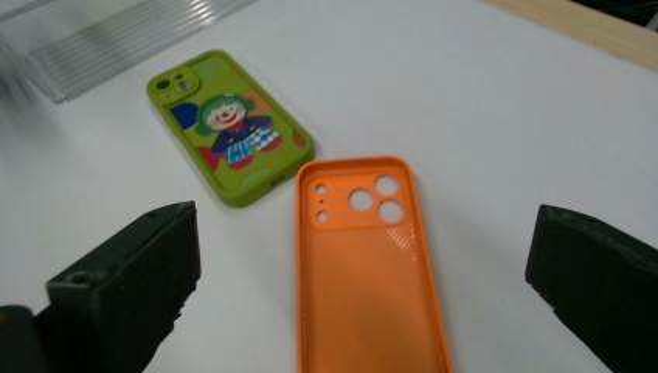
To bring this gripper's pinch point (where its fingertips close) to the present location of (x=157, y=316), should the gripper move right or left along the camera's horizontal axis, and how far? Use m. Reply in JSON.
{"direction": "left", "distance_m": 0.044}

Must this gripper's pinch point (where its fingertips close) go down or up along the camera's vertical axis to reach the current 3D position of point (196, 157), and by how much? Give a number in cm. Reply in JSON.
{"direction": "up", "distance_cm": 2.6}

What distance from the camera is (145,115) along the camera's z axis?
0.910 feet

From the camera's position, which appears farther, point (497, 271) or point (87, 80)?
point (87, 80)

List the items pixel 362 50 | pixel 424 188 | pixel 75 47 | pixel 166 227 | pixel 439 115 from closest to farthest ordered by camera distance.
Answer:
1. pixel 166 227
2. pixel 424 188
3. pixel 439 115
4. pixel 362 50
5. pixel 75 47

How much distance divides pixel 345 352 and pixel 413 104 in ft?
0.600

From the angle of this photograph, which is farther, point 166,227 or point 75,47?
point 75,47

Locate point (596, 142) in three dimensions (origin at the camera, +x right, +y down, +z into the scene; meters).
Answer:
(0.185, -0.030, 0.231)

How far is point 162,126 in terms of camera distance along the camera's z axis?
0.269 meters

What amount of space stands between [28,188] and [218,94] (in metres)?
0.154

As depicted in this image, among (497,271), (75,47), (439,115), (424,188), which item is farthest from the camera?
(75,47)

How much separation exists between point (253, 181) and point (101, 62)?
8.86 inches

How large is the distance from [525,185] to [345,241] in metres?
0.123

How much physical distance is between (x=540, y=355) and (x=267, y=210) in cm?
17.0

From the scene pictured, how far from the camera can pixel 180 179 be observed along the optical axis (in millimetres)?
240

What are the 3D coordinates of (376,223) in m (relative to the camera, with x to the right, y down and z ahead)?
(0.030, 0.023, 0.211)

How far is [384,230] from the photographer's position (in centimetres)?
20.7

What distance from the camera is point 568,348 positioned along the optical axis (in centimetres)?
16.8

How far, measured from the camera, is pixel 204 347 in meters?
0.180

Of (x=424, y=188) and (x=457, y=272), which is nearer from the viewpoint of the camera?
(x=457, y=272)

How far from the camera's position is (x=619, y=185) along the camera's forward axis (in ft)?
0.697

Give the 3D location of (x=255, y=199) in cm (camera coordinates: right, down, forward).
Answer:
(-4.9, 0.9, 22.4)

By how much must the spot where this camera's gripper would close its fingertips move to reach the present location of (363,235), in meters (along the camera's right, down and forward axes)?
(0.013, 0.023, 0.094)

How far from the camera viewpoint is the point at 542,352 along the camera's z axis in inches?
6.61

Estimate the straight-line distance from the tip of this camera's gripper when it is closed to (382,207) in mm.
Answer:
109

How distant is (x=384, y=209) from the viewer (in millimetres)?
217

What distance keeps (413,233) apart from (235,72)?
0.195m
